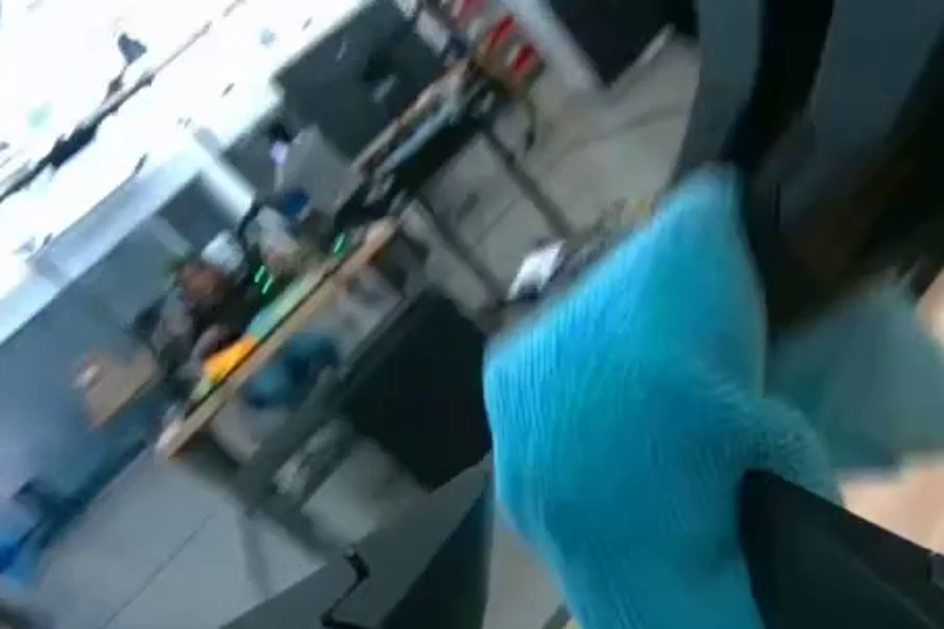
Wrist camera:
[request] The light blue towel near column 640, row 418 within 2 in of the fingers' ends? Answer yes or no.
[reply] Yes.
